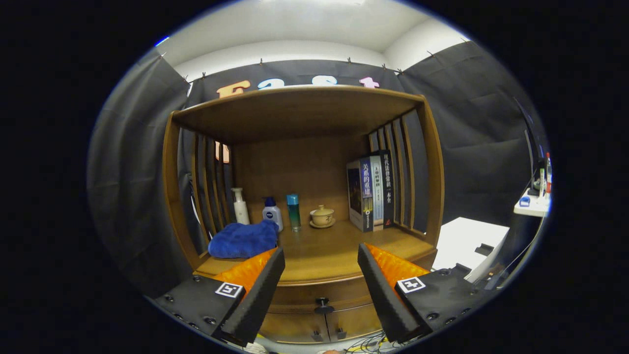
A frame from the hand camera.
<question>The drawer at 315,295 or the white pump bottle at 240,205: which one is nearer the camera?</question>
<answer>drawer</answer>
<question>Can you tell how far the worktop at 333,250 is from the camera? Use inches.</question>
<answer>14.0</answer>
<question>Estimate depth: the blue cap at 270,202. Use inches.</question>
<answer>19.7</answer>
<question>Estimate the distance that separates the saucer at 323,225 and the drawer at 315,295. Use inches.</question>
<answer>11.5</answer>
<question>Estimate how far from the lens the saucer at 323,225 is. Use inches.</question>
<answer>20.3</answer>
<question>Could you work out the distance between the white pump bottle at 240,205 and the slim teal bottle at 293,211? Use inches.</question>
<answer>7.0</answer>
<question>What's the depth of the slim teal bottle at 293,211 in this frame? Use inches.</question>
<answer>19.9</answer>
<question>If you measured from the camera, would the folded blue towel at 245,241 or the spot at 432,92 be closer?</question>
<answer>folded blue towel at 245,241</answer>
